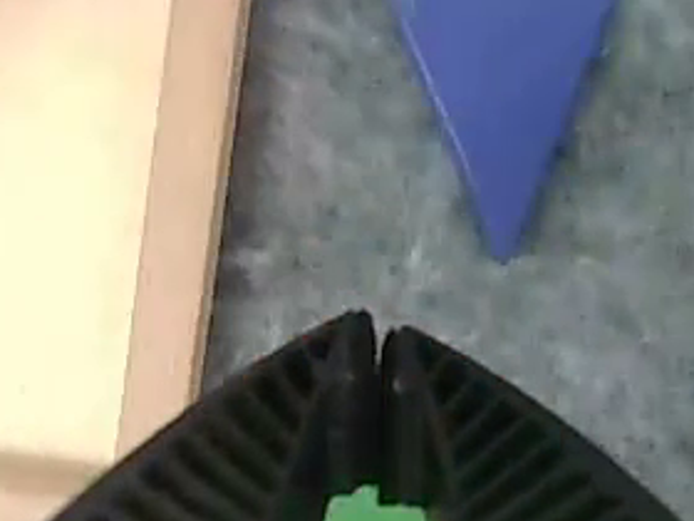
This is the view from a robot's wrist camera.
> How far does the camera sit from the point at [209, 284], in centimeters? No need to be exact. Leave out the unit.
17
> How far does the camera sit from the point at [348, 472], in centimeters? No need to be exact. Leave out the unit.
12
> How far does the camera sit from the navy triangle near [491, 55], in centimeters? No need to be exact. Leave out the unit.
16
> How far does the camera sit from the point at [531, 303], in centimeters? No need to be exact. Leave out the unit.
18
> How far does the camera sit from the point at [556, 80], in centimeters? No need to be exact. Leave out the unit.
16
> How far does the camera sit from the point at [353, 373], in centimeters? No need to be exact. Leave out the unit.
12
